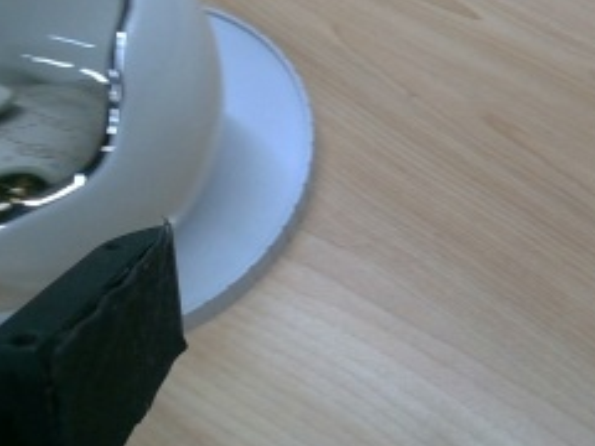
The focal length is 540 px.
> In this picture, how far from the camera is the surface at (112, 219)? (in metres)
0.144 m
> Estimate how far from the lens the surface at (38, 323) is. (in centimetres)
6.7 cm
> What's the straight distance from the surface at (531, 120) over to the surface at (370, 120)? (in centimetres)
7.5 cm
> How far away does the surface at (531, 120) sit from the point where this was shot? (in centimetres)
23.8 cm
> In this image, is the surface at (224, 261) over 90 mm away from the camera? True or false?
true
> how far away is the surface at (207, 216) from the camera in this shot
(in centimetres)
21.4 cm
